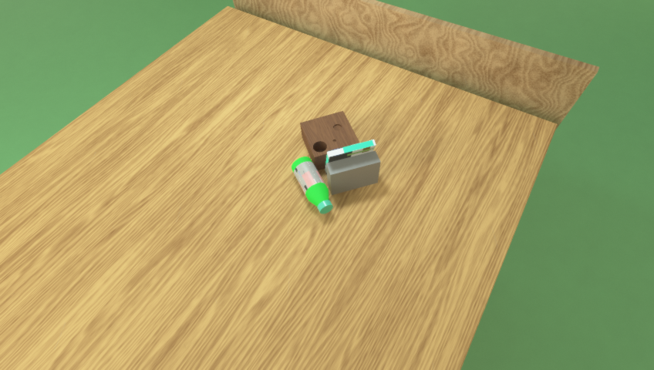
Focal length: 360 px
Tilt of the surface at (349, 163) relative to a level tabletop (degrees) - 0 degrees
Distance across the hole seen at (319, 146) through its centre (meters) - 0.032 m
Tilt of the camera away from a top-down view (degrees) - 34 degrees
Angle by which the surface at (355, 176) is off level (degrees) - 90 degrees
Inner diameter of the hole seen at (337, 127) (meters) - 0.020 m
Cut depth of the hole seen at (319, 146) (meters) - 0.028 m
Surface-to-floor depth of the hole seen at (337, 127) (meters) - 0.004 m
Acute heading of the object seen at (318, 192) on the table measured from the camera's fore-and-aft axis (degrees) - 22 degrees
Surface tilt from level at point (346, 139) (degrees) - 0 degrees
